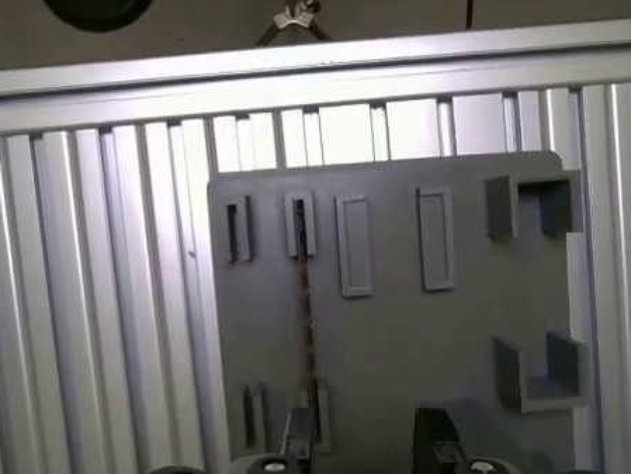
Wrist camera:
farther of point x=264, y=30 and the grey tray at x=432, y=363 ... Point x=264, y=30
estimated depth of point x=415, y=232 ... 32.0 cm
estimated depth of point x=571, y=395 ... 29.3 cm
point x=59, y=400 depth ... 32.4 cm
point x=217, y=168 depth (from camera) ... 32.4 cm
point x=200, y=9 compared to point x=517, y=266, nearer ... Point x=517, y=266
